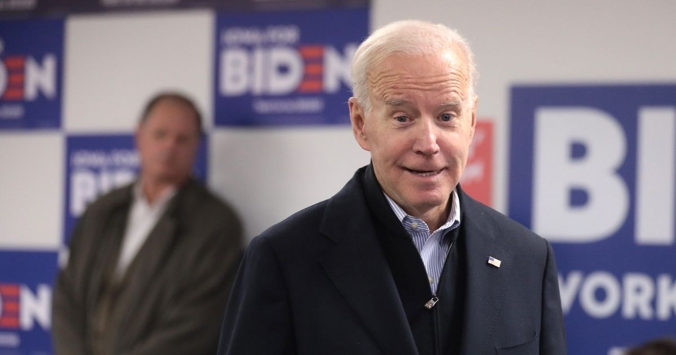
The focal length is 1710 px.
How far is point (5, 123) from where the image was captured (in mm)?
7957

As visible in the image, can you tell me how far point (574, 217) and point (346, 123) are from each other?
1.11 metres

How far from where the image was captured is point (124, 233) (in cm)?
704

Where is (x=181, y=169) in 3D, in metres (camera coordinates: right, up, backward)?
(-0.65, 0.03, -7.02)

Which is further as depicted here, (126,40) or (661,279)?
(126,40)

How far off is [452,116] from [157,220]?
4.15 m

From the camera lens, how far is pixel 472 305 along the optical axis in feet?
9.48

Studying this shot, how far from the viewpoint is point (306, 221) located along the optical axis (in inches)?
120

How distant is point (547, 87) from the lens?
21.2 ft

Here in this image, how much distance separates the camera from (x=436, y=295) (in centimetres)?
292

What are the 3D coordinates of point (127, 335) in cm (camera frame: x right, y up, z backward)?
(-81, -60, -652)

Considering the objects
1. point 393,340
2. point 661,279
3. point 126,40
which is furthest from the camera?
point 126,40

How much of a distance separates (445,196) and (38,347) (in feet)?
16.7

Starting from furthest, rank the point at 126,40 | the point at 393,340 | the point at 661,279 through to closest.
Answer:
the point at 126,40, the point at 661,279, the point at 393,340

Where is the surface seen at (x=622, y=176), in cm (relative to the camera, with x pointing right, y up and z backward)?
(105, 1, -629)

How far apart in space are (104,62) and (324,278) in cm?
492

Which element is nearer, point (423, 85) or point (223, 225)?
point (423, 85)

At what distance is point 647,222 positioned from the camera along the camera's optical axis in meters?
6.23

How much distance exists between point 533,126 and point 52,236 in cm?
247

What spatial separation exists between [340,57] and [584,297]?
1458 millimetres

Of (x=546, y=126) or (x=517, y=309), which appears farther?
(x=546, y=126)

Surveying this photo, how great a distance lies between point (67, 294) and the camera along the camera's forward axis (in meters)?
7.02

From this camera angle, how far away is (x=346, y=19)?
6984 mm
